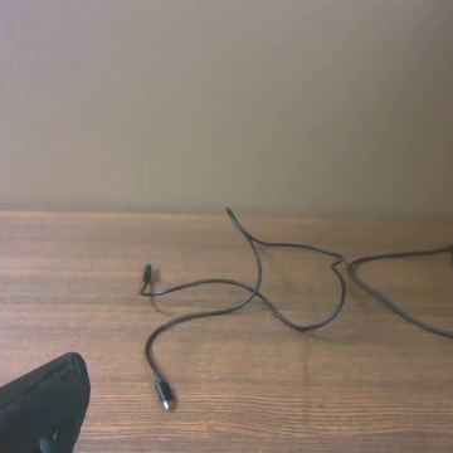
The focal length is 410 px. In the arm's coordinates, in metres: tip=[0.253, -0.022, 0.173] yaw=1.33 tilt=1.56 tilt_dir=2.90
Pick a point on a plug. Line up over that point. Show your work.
Plug: pixel (164, 390)
Going straight down, the gripper lands: below the picture
Gap right in the picture ≈ -0.087 m
Gap up in the picture ≈ 0.160 m
Picture right, in the arm's axes = (cos(yaw), sin(yaw)) = (cos(1.33), sin(1.33)) = (0.238, 0.971)
Picture up, in the arm's axes = (-sin(yaw), cos(yaw)) = (-0.971, 0.238)
Move = gap right × picture right + gap up × picture up = -0.087 × (0.238, 0.971) + 0.160 × (-0.971, 0.238) = (-0.176, -0.046) m
Target = tip + move = (0.253, -0.022) + (-0.176, -0.046) = (0.077, -0.068) m
Length of the move = √((-0.176)² + (-0.046)²) = 0.182 m
Already lined up (within 0.02 m)? 0.182 ≥ 0.02, so no
